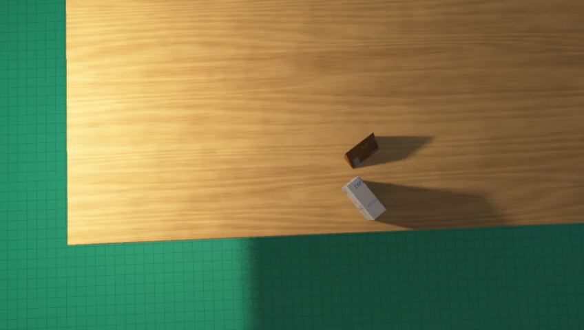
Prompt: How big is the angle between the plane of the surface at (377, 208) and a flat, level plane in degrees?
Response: 0

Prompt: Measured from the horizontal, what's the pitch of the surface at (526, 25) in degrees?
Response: 0

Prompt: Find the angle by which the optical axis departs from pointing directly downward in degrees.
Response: 5

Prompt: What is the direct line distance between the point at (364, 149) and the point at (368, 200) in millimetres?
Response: 119

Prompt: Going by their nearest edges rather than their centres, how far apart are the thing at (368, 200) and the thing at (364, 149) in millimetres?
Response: 19

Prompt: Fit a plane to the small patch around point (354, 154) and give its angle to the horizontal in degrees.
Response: 60

